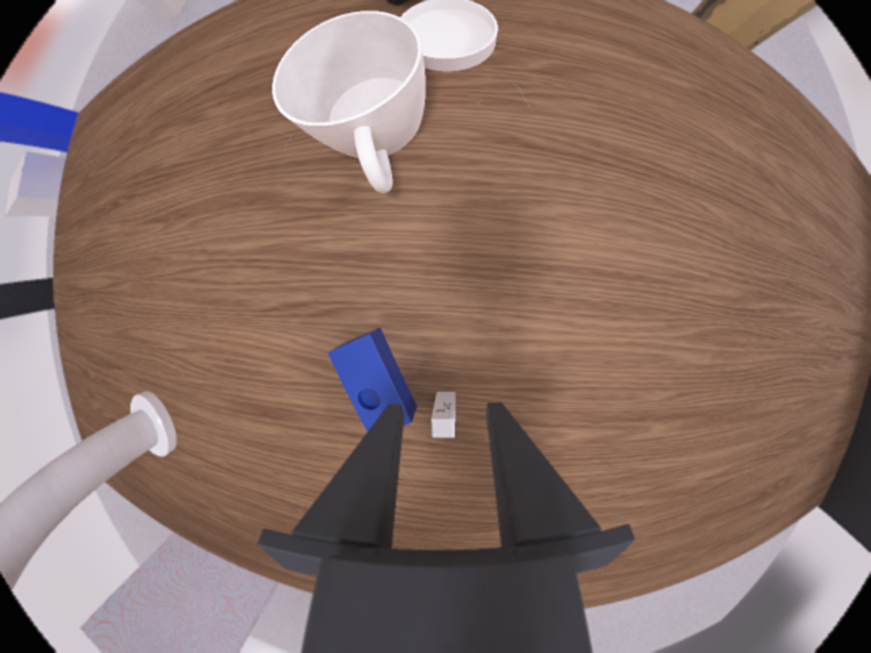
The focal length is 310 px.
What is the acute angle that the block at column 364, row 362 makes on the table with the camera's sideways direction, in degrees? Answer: 67°
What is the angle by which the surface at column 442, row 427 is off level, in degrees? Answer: 1°
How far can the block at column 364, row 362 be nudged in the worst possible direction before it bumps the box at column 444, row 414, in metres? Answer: 0.017 m
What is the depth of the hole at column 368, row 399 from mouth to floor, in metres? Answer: 0.007 m
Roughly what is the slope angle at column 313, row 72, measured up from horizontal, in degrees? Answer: 86°
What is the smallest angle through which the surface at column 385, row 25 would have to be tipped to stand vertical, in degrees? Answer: 1°
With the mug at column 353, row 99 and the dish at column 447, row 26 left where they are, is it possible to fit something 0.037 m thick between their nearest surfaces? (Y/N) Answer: N
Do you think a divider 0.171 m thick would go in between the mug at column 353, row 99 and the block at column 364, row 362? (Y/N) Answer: N
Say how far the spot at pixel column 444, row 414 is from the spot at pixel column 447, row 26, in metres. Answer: 0.333 m
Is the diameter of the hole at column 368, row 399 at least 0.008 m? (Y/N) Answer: Y
